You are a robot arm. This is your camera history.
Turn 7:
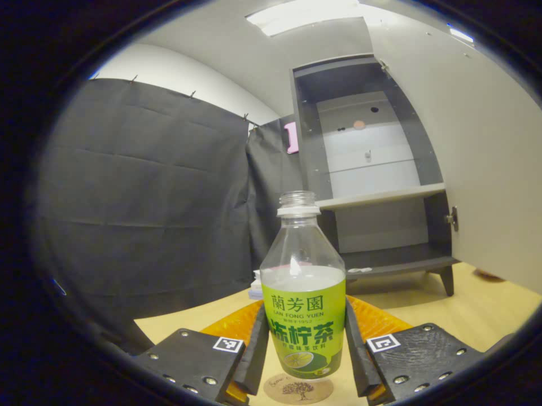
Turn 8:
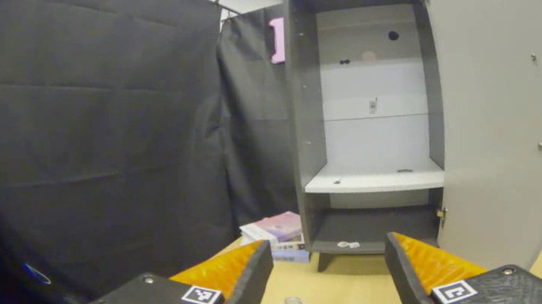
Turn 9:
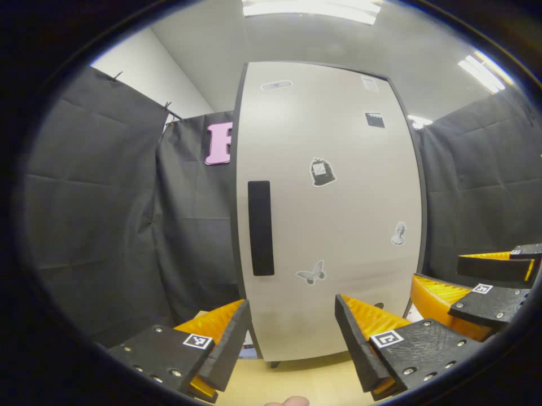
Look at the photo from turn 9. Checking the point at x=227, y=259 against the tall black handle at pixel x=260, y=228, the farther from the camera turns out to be the point at x=227, y=259.
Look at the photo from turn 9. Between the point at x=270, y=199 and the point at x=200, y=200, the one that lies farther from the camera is the point at x=200, y=200.
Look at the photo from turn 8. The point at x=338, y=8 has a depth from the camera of 69.7 cm.
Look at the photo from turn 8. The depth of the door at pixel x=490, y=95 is 22.3 cm.
